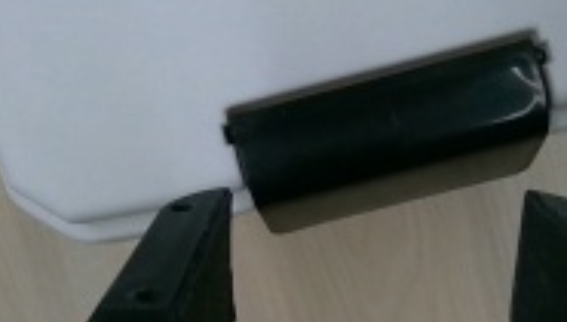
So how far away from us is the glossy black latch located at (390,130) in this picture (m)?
About 0.142 m.
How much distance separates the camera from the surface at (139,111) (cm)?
About 14.6 cm.
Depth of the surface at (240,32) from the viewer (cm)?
About 14.5 cm.
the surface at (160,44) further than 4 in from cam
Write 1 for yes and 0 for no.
1
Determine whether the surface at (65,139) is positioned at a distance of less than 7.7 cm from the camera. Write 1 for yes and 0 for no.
0
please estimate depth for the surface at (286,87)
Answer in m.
About 0.144 m.
